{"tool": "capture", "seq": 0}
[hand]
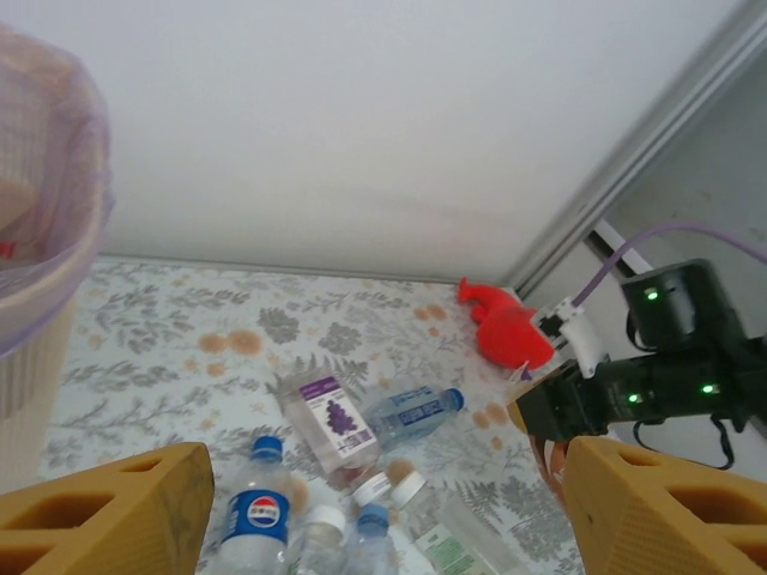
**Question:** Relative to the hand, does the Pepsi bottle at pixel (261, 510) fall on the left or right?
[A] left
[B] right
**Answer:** [A] left

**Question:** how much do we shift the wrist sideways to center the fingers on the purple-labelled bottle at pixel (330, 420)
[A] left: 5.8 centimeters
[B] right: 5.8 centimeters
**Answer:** [A] left: 5.8 centimeters

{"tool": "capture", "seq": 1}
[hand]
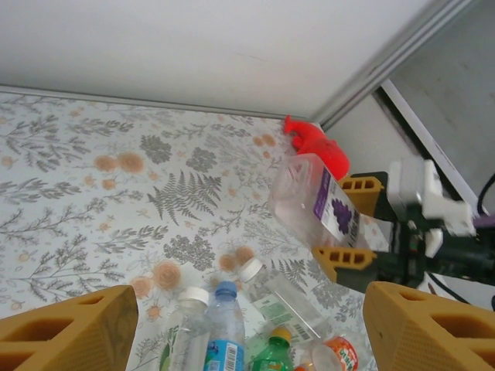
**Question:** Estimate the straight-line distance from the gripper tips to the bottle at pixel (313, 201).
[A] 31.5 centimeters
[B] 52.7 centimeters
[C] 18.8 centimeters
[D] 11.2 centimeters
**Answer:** [C] 18.8 centimeters

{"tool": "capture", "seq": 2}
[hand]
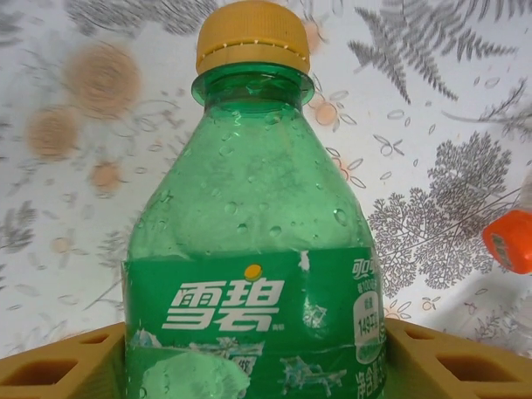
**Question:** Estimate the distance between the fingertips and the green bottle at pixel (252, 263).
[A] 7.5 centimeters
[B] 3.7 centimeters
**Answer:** [B] 3.7 centimeters

